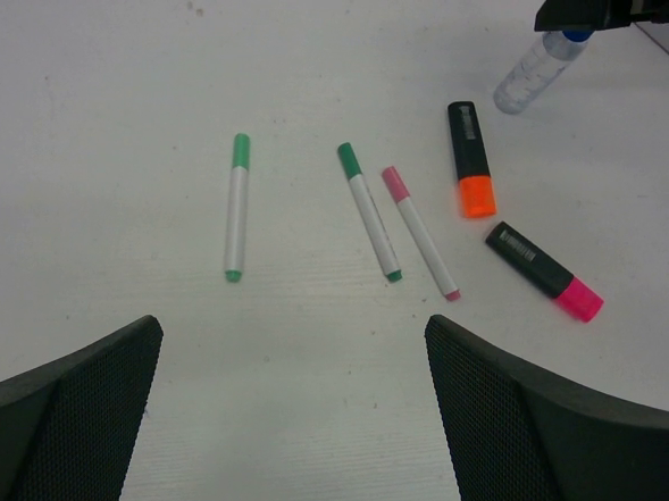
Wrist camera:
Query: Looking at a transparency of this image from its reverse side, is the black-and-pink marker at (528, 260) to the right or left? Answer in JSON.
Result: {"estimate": "left"}
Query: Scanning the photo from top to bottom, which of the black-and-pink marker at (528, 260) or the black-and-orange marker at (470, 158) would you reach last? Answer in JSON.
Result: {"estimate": "the black-and-pink marker"}
